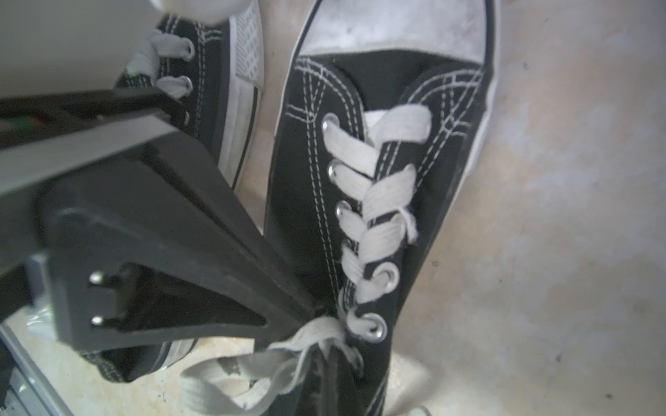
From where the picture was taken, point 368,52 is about 81 mm away.
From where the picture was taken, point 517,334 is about 103 mm away.
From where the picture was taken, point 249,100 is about 129 mm away.
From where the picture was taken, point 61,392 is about 216 mm away.
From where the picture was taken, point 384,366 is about 77 mm away.
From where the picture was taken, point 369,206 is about 74 mm away.
